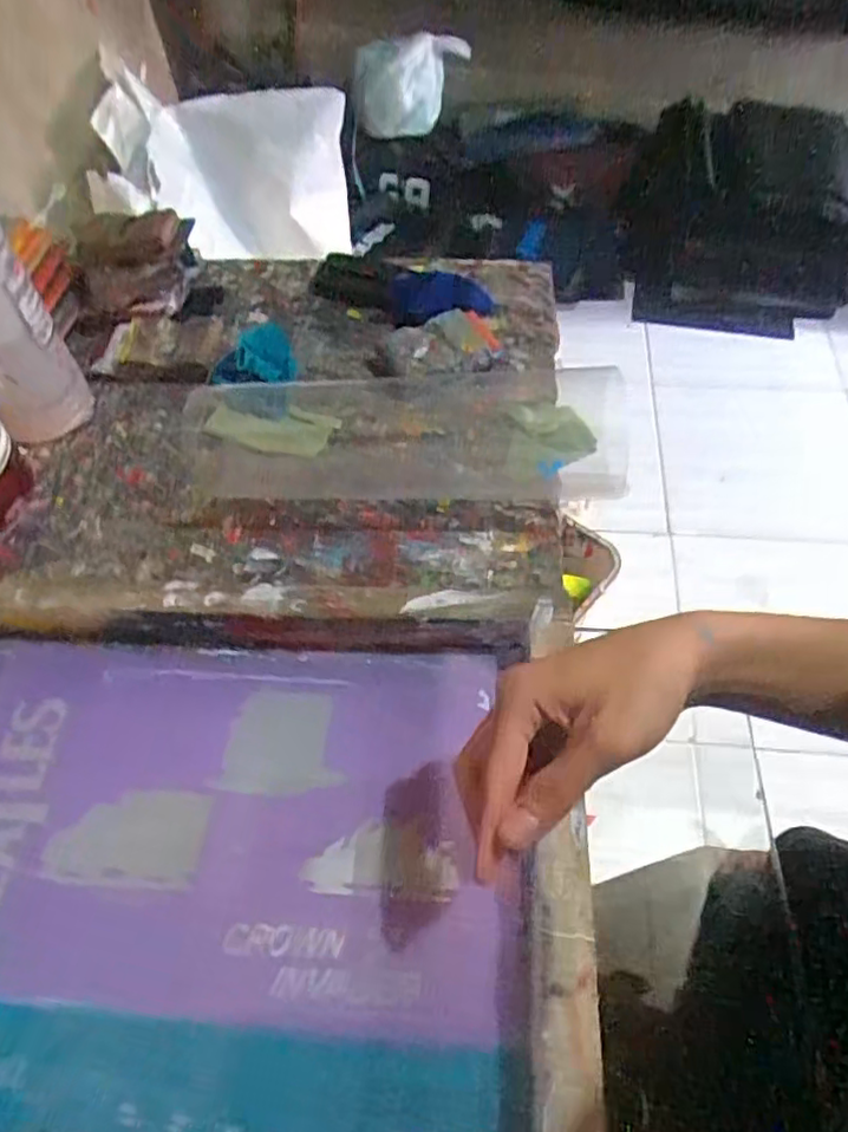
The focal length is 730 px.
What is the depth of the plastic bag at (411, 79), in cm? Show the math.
Edge pixels: (354, 59), (470, 59)
Real size ≈ 25.9 cm
Apparent size = 470 - 354 = 116 px
Distance from the camera = focal length · real size / apparent size = 730 · 25.9 / 116 = 163.0 cm
